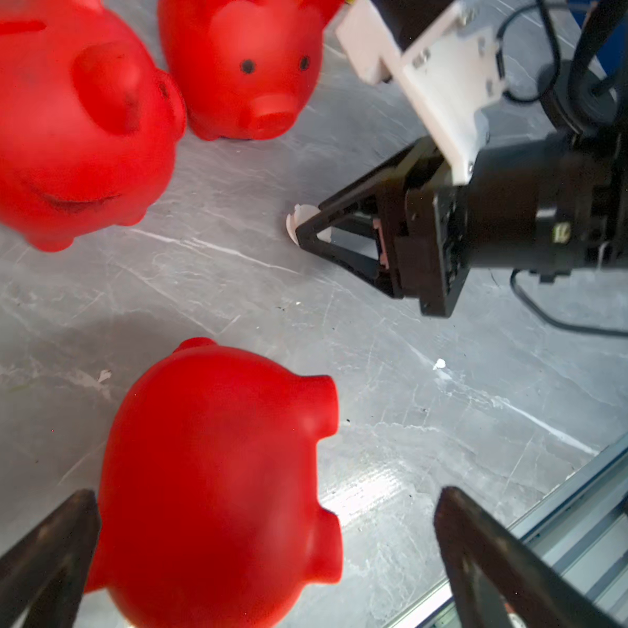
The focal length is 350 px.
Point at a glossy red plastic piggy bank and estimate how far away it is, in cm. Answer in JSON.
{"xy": [220, 533], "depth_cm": 12.0}
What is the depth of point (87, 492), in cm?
9.0
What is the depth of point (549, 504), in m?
0.284
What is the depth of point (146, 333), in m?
0.224
